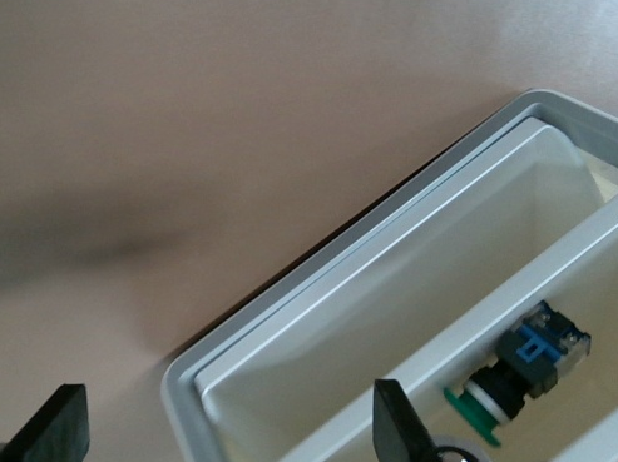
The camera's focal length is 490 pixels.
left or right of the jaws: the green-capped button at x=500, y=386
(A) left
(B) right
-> B
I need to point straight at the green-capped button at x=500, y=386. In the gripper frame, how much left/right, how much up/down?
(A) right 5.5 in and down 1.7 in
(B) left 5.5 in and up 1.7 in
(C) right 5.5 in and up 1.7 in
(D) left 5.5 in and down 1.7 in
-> A
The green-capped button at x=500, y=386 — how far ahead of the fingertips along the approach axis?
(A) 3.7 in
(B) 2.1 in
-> A
